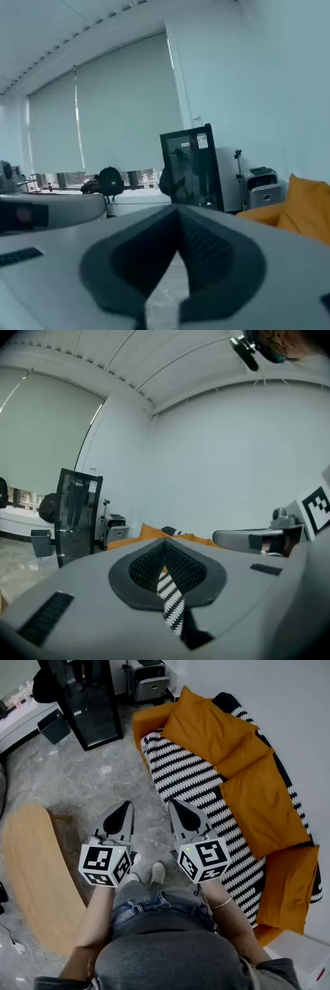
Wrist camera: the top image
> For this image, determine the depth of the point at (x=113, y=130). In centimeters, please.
211.8 centimeters
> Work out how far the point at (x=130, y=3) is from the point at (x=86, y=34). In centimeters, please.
86.6 centimeters
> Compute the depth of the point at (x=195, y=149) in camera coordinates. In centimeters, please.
108.1 centimeters
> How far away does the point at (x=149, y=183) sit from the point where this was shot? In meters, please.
2.158 meters
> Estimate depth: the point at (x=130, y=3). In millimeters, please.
1399 millimeters
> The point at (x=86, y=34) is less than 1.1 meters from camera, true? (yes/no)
no
